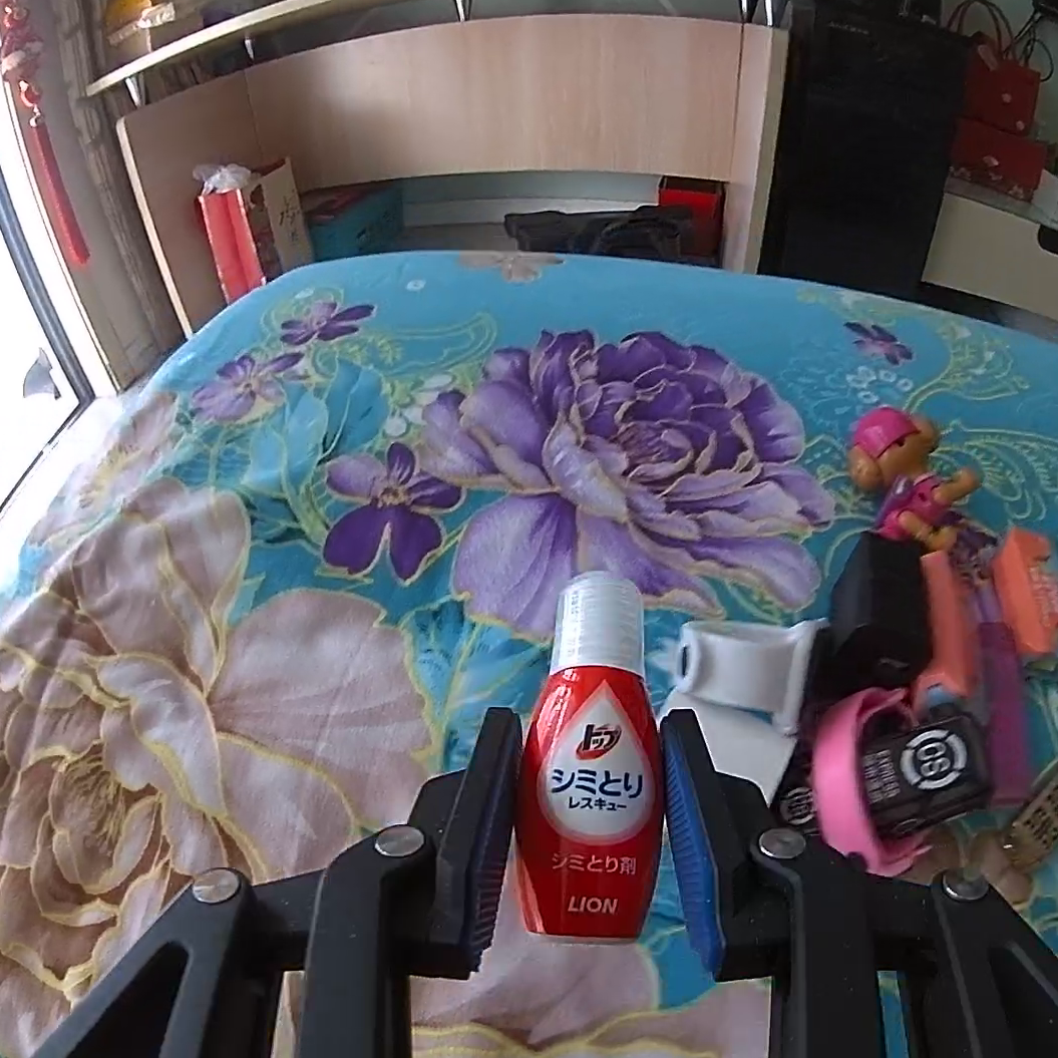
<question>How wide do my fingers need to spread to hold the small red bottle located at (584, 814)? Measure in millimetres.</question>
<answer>25 millimetres</answer>
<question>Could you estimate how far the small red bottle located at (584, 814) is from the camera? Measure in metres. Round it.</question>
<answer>0.10 metres</answer>
